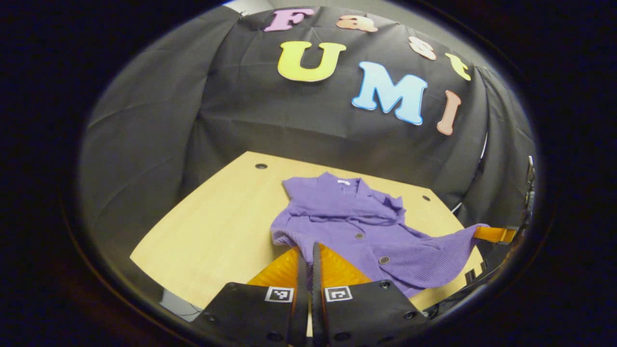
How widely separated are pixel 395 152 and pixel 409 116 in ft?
0.794

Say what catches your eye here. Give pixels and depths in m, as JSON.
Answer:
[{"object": "garment", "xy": [356, 226], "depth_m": 0.422}, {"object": "table", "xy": [212, 231], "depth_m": 0.324}]

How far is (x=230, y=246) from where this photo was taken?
30.1 cm

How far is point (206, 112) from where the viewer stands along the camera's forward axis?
0.797 metres

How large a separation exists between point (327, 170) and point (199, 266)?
0.725 metres

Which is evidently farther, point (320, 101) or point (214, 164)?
point (214, 164)

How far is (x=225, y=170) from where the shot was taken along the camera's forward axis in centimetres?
61.7

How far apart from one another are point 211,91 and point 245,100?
32.1 centimetres

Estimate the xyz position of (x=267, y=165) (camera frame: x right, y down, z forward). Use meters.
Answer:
(-0.199, -0.070, 0.746)

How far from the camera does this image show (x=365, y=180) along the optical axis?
772 millimetres

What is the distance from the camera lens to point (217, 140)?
2.908ft

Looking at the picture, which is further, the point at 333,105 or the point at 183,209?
the point at 333,105

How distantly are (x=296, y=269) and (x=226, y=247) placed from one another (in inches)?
11.50

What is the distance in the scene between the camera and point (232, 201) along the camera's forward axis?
44.9 cm

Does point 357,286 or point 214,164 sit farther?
point 214,164

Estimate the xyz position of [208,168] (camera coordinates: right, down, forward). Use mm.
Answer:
(-770, -80, 1025)

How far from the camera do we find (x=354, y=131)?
2.359ft

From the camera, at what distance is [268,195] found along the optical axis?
52.2 centimetres
